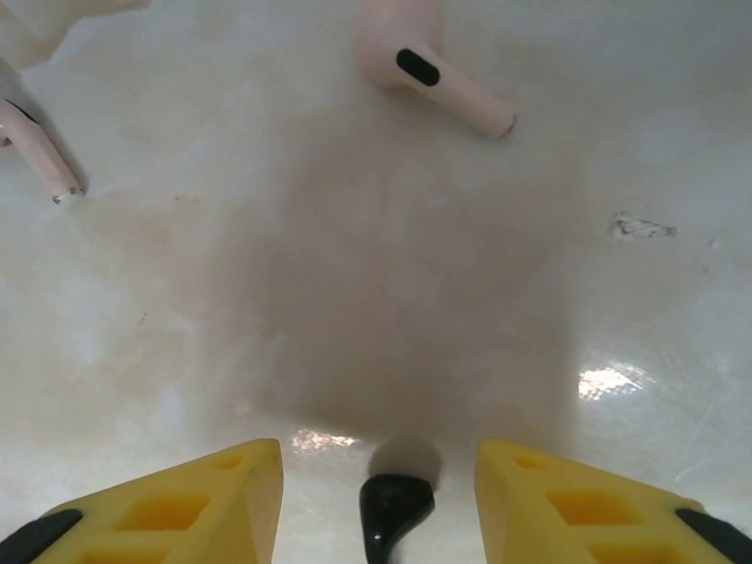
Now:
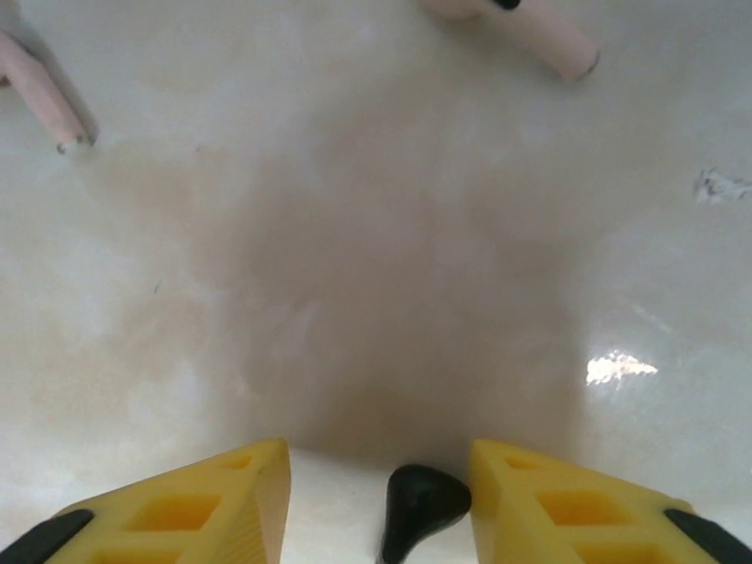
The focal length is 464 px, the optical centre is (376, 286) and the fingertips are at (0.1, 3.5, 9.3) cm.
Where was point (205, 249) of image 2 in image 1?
[184, 285]
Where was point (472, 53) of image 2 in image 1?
[409, 116]
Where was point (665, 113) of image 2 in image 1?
[579, 164]
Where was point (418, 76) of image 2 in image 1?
[365, 135]
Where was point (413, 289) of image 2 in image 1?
[369, 318]
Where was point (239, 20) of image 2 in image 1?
[209, 87]
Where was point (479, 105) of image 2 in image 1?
[419, 159]
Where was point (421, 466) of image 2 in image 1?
[390, 475]
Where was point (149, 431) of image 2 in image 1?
[138, 449]
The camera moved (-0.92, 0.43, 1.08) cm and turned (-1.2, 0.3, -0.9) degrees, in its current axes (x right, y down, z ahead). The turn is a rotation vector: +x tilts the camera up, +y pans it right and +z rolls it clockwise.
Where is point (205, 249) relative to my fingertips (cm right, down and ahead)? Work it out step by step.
Match in image 1: (184, 285)
Lens distortion: small
Corrected for the turn = (184, 285) rotated by (1.2, -0.3, 0.9) degrees = (181, 272)
Parallax in x = 181 - 205 = -24 px
Pixels from centre = 181 - 376 = -195 px
Depth = (focal length * move right - pixels from centre * move ahead) / parallax = (464 * (-0.92) - (-195) * 1.08) / (-24) = (-426.88 - (-210.6)) / (-24) = -216.28 / (-24) = 9.0 cm
Right of the camera = (x - centre x) * depth / focal length = (205 - 376) * 9.0 / 464 = -3.3 cm
Down from the camera = (y - centre y) * depth / focal length = (249 - 286) * 9.0 / 464 = -0.7 cm
Offset = (right, down, depth) - fingertips = (-3.3, -0.7, 9.0) - (0.1, 3.5, 9.3) = (-3.4, -4.2, -0.3) cm
Is that point where the fingertips would close? no
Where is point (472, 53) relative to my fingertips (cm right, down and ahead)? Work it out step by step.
Match in image 1: (409, 116)
Lens distortion: small
Corrected for the turn = (409, 116) rotated by (1.2, -0.3, 0.9) degrees = (410, 105)
Parallax in x = 410 - 472 = -62 px
Pixels from centre = 410 - 376 = 34 px
Depth = (focal length * move right - pixels from centre * move ahead) / parallax = (464 * (-0.92) - 34 * 1.08) / (-62) = (-426.88 - 36.72) / (-62) = -463.6 / (-62) = 7.5 cm
Right of the camera = (x - centre x) * depth / focal length = (472 - 376) * 7.5 / 464 = 1.6 cm
Down from the camera = (y - centre y) * depth / focal length = (53 - 286) * 7.5 / 464 = -3.8 cm
Offset = (right, down, depth) - fingertips = (1.6, -3.8, 7.5) - (0.1, 3.5, 9.3) = (1.5, -7.3, -1.8) cm
Is that point where the fingertips would close? no
